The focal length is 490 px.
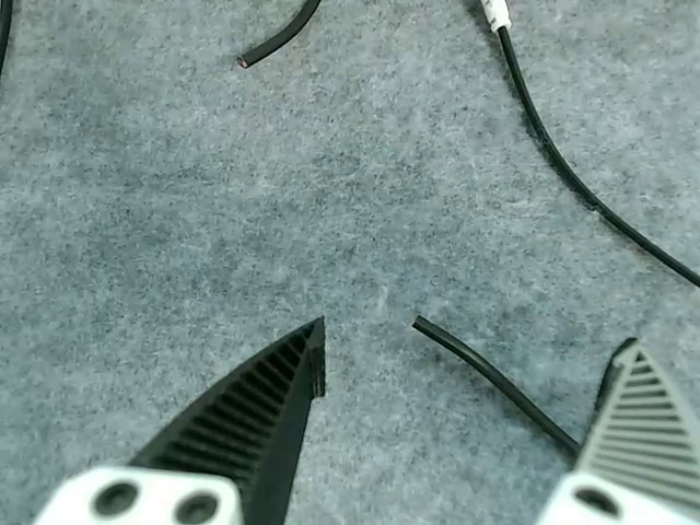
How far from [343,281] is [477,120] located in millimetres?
83

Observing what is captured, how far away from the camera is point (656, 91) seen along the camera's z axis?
19.1cm

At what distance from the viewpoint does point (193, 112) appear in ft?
0.688

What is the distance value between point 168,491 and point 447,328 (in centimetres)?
13.0

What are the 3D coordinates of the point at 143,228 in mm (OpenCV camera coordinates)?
(-85, -15, 205)

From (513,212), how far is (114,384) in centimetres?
17.1

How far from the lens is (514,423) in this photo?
0.590 feet

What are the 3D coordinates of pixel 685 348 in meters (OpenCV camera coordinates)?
(0.120, 0.030, 0.177)

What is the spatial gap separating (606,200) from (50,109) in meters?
0.234

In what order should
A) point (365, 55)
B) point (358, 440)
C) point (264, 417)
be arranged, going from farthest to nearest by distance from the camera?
point (365, 55)
point (358, 440)
point (264, 417)

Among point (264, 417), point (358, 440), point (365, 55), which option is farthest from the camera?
point (365, 55)

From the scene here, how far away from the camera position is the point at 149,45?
8.51 inches

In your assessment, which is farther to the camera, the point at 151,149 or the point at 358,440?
the point at 151,149

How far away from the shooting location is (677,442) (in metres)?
0.082

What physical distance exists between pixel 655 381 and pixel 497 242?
0.097 m

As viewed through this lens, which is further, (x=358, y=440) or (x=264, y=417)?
(x=358, y=440)

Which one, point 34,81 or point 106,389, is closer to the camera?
point 106,389

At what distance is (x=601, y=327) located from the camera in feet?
0.593

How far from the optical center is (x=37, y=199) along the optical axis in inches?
8.34

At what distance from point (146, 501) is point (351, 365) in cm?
12.2

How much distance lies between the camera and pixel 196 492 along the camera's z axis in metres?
0.073

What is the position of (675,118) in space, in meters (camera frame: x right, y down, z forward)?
(0.124, -0.055, 0.189)

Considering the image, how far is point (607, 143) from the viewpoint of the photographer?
19.0cm
